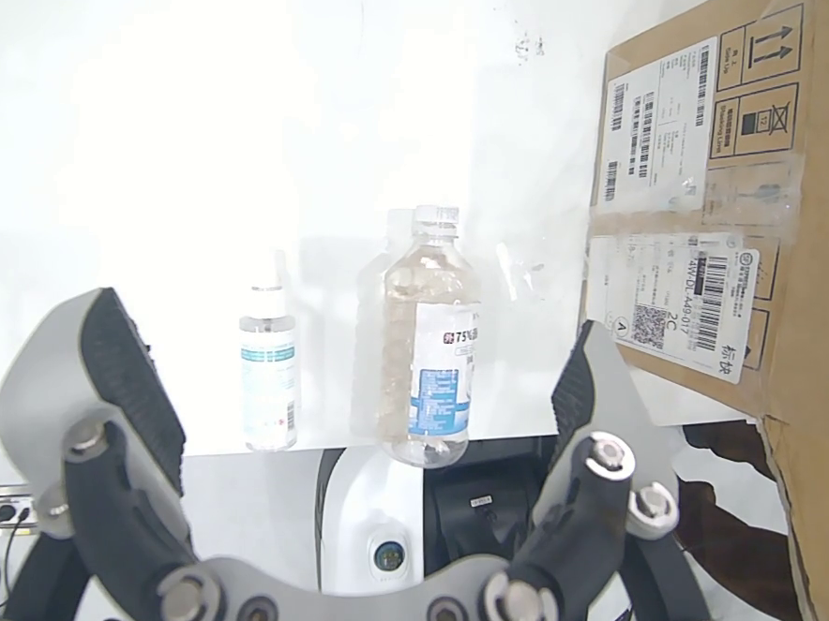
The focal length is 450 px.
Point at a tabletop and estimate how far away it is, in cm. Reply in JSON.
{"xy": [196, 85], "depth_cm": 29.6}
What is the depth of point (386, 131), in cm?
32.3
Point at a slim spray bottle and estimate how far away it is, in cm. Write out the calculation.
Pixel: (270, 367)
Endpoints: (265, 285), (270, 451)
Apparent size = sqrt((270 - 265)^2 + (451 - 285)^2) = 166 px
True size ≈ 11.6 cm
Depth = focal length * true size / apparent size = 450 * 11.6 / 166 = 31.4 cm
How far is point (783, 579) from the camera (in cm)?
73.4
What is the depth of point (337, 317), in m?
0.343
